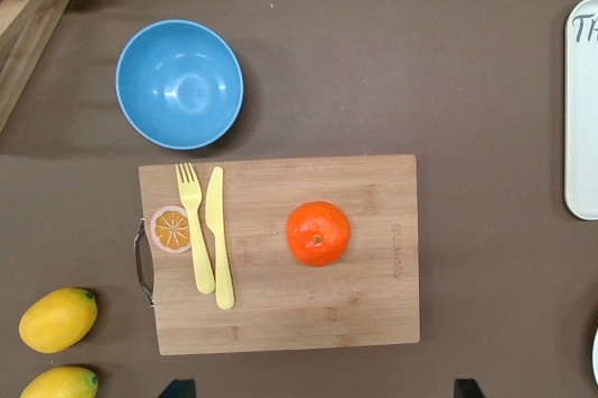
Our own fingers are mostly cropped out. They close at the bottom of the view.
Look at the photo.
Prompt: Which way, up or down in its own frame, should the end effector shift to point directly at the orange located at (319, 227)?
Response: up

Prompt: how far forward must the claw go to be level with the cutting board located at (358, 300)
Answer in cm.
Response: 37.8

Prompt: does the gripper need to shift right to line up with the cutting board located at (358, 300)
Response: Yep

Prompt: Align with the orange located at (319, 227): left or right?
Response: left

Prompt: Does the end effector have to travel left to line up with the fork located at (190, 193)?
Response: Yep

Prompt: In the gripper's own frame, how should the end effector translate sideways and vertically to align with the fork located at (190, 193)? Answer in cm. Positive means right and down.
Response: [-18.3, -6.7]

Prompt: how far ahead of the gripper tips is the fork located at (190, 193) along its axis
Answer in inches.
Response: 14.1

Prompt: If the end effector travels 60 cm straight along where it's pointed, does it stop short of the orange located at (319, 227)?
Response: Nope

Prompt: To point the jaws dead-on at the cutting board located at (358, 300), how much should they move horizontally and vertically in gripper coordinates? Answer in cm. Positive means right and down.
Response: [1.6, 6.7]

